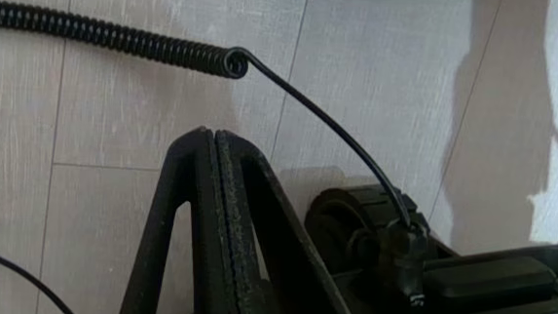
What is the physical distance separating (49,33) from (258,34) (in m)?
0.183

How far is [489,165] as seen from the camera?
0.725 meters

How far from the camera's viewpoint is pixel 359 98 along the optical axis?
24.70 inches

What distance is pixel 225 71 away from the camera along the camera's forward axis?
44.5 cm

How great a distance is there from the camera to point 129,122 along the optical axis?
0.535 metres

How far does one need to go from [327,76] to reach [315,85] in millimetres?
14

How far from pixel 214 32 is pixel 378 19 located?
0.517 feet

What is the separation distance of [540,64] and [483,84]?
0.068 metres

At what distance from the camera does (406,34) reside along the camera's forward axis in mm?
624

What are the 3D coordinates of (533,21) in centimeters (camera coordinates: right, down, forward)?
(24.3, -13.2, 68.3)

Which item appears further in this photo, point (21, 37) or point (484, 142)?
point (484, 142)

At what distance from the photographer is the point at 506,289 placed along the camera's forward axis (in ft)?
1.471

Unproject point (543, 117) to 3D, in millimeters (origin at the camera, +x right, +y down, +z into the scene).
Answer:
(273, -41, 733)

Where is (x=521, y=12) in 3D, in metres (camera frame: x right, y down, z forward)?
(0.229, -0.139, 0.671)

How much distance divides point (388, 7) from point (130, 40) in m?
0.248

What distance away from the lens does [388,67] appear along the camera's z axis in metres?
0.629

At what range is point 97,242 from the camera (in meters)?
0.562

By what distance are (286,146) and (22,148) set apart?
244mm

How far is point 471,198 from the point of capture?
0.732 m
